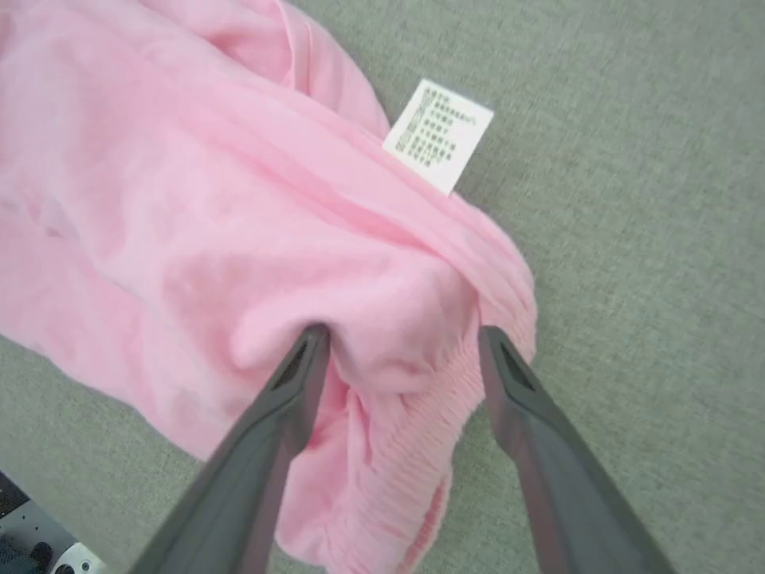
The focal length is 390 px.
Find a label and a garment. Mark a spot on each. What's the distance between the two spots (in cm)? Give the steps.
Label: at (439, 135), depth: about 12.4 cm
Garment: at (135, 199), depth: about 14.1 cm
Gap across the image: about 11.0 cm
Depth gap = 14.1 - 12.4 = 1.7 cm
Distance = sqrt(gap across the image^2 + depth gap^2) = sqrt(11.0^2 + 1.7^2) = 11.1 cm
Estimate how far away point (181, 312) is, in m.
0.120
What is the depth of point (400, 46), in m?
0.164
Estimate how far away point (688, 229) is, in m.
0.139
